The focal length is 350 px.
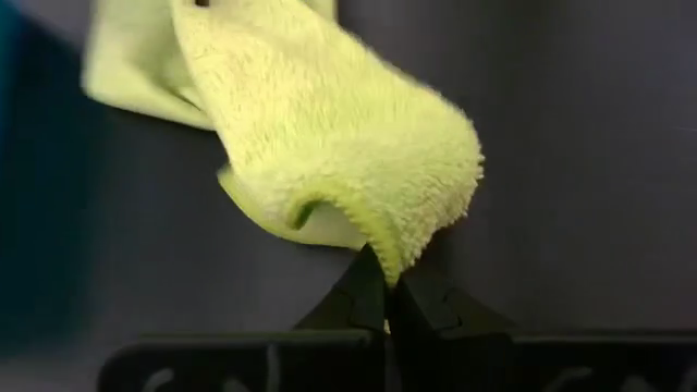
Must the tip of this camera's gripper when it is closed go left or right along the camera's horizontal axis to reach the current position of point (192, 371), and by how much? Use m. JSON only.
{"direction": "left", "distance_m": 0.027}

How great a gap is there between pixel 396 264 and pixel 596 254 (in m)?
0.093

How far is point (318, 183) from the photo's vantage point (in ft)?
0.378

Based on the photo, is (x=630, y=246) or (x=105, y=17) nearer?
(x=630, y=246)

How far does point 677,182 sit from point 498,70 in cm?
8.5

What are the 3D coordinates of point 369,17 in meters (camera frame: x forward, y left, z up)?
(0.192, -0.010, 0.100)

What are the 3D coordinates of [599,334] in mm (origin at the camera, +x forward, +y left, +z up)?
(35, -25, -14)

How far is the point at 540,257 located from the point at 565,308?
20mm

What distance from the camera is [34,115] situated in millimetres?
214

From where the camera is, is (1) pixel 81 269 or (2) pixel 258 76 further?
(1) pixel 81 269

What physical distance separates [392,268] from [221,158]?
127 mm

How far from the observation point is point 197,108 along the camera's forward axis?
0.181 metres

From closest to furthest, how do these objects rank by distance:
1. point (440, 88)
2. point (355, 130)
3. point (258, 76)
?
point (355, 130), point (258, 76), point (440, 88)

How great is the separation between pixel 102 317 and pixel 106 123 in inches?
4.32

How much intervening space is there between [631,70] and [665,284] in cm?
9.3

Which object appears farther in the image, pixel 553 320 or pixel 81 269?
pixel 81 269

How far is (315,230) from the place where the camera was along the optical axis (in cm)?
13.9

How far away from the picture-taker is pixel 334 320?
0.201 feet

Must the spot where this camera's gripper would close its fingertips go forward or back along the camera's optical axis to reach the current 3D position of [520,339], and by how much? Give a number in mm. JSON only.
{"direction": "back", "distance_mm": 74}

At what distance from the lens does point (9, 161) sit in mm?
207

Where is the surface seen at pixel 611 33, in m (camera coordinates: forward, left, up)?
(0.162, -0.121, 0.078)

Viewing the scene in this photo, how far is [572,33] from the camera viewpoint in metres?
0.166

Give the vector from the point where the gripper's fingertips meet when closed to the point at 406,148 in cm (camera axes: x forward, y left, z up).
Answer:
(0.8, -0.8, 3.6)

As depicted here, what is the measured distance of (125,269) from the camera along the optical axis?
0.169 metres

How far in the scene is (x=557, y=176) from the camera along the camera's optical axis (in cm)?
14.5

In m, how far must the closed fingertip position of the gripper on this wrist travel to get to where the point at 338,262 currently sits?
0.045

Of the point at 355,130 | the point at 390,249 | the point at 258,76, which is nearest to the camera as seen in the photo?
the point at 390,249
